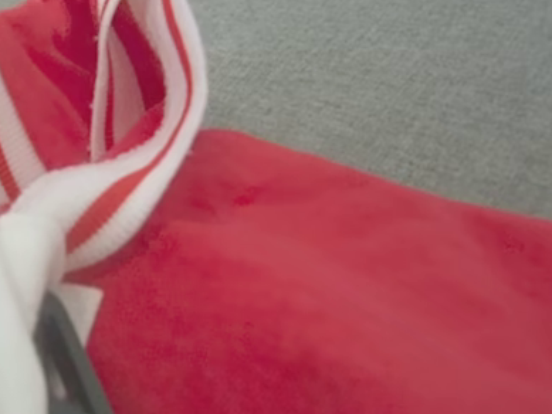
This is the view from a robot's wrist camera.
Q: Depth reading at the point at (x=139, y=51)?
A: About 15.9 cm.
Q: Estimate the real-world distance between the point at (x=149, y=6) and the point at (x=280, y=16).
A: About 9.9 cm.
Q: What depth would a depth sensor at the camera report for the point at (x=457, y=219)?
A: About 17.6 cm.
